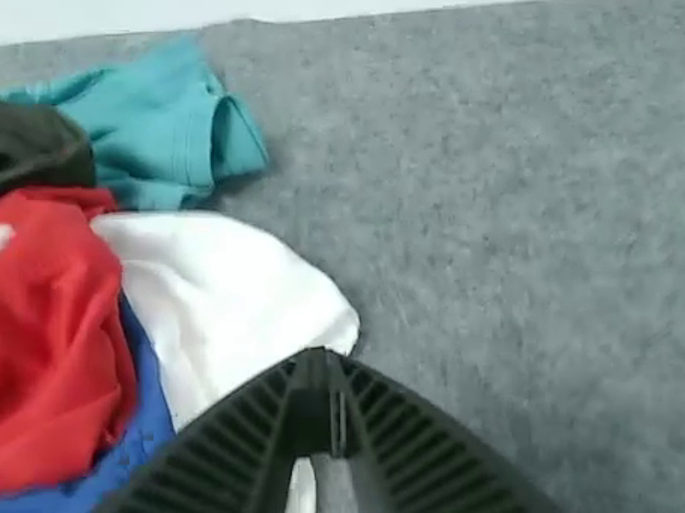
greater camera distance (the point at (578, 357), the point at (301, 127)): the point at (301, 127)
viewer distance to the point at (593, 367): 27.6 centimeters
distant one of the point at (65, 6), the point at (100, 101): the point at (65, 6)
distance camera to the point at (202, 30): 48.7 centimeters
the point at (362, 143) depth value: 38.4 centimeters
